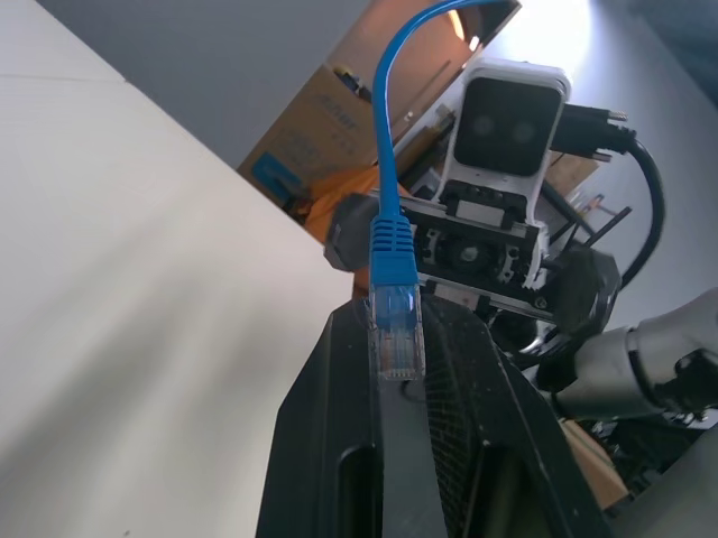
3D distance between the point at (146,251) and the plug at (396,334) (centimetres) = 32.8
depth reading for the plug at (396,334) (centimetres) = 8.8
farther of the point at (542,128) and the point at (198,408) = point at (198,408)
